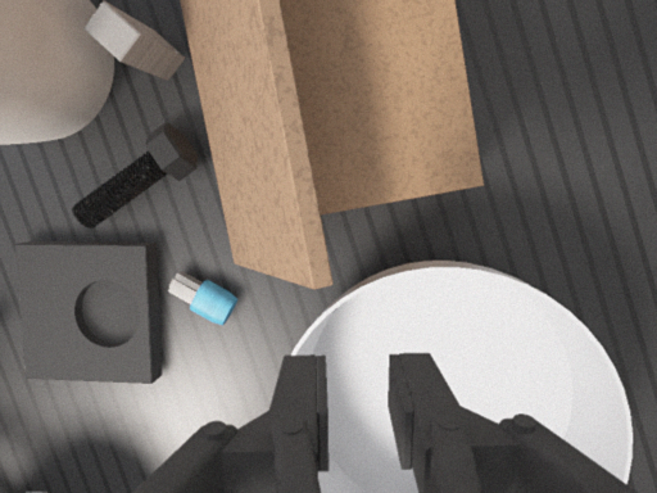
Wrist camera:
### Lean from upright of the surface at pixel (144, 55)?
0 degrees.

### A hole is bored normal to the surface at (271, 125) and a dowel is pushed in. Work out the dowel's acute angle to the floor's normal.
62 degrees.

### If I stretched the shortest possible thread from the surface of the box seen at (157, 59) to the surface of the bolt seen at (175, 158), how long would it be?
2.3 centimeters.

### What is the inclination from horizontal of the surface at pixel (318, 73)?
0 degrees.

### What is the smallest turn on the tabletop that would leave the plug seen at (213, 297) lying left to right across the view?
28 degrees.

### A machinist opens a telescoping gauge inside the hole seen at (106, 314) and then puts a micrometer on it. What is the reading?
3.8 centimeters.

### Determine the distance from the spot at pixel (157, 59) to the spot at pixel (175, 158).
4.8 centimeters.

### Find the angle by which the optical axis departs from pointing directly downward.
10 degrees.

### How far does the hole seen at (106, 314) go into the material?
0.8 centimeters.

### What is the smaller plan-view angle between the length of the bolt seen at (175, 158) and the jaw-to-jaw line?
33 degrees.

